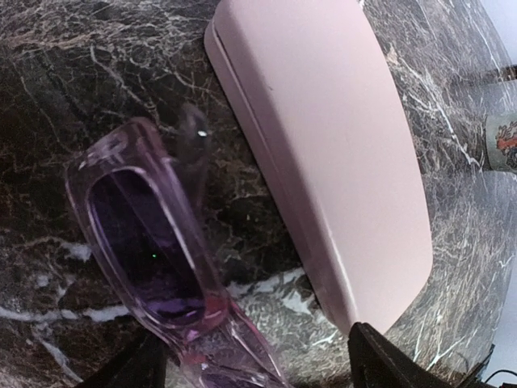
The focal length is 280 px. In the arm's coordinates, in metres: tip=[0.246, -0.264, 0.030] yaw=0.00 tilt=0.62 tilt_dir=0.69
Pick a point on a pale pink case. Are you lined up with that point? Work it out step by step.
Pale pink case: at (300, 66)
Going straight down, the gripper lands at: (235, 321)
Offset right in the picture ≈ 0.011 m
Offset up in the picture ≈ 0.096 m
Picture right, in the arm's axes = (cos(yaw), sin(yaw)) = (cos(0.00), sin(0.00)) = (1.000, 0.000)
Picture up, in the arm's axes = (-sin(yaw), cos(yaw)) = (0.000, 1.000)
Move = offset right × picture right + offset up × picture up = 0.011 × (1.000, 0.000) + 0.096 × (0.000, 1.000) = (0.011, 0.096) m
Goal = tip + move = (0.246, -0.264) + (0.011, 0.096) = (0.257, -0.168) m
Distance to move = √(0.011² + 0.096²) = 0.097 m
Lined up (within 0.02 m)? 0.097 ≥ 0.02, so no
